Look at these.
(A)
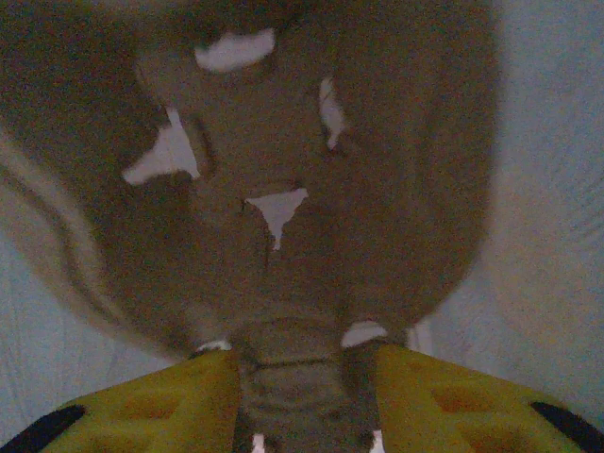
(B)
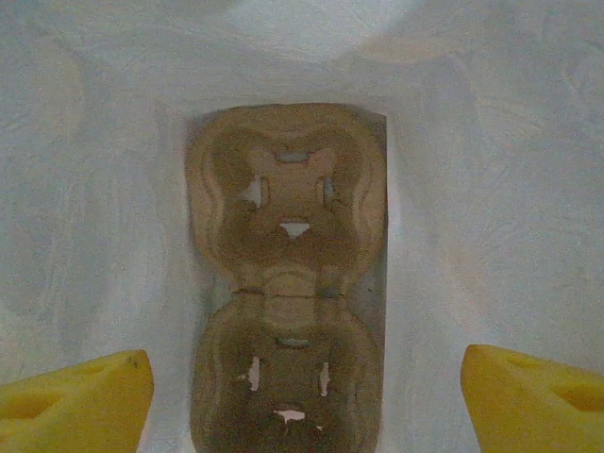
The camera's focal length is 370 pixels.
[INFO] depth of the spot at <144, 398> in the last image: 9.0 cm.
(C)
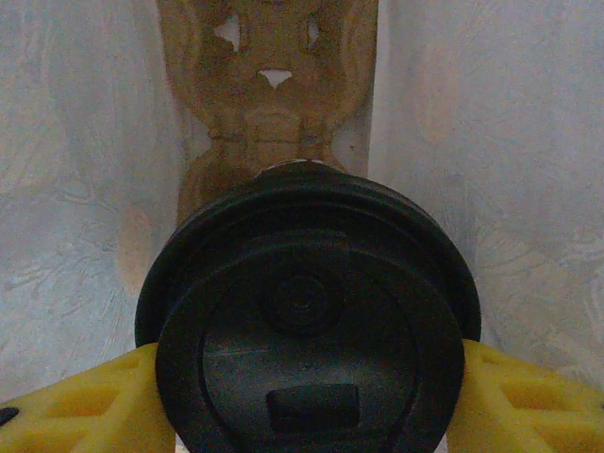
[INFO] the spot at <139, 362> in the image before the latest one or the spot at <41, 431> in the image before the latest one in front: The spot at <41, 431> in the image before the latest one.
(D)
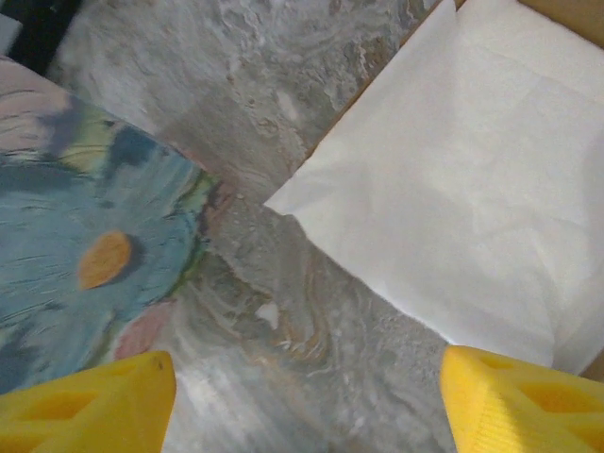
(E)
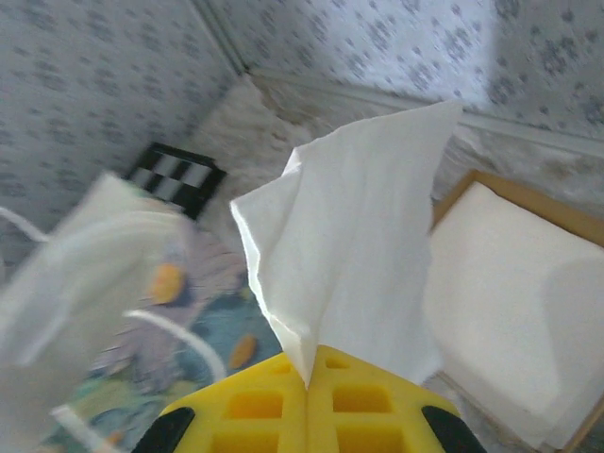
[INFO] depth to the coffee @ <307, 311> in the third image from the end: 7.5 cm.
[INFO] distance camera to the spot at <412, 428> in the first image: 6.5 cm.
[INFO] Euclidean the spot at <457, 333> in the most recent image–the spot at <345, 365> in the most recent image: 33.2 cm.
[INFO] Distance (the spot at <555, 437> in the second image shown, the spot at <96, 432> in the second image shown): 8.3 cm.
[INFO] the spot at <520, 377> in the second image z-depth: 7.2 cm.
